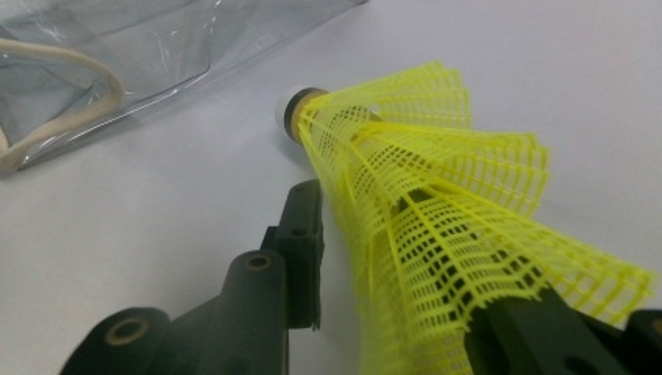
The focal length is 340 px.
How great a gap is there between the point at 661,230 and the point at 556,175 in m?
0.038

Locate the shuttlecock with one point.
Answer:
(437,211)

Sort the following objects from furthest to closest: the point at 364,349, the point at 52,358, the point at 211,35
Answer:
the point at 211,35 → the point at 52,358 → the point at 364,349

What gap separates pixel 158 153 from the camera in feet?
0.558

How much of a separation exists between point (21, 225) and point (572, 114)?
258 mm

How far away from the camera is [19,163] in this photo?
0.166 metres

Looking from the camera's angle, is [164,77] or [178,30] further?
[178,30]

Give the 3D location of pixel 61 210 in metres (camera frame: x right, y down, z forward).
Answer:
(-0.122, 0.011, 0.153)

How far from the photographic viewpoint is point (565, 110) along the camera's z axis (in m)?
0.163

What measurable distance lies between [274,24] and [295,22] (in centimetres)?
1.6

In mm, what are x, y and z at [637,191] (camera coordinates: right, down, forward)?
(121, 2, 133)

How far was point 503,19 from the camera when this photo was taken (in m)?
0.217

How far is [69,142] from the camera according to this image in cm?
17.7

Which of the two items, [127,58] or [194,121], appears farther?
[127,58]

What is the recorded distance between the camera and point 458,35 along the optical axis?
211 mm

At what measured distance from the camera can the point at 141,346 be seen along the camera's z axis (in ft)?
0.175

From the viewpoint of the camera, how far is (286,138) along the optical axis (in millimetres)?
169

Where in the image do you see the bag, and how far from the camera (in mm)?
[100, 64], 162 mm

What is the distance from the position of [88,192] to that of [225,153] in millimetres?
66
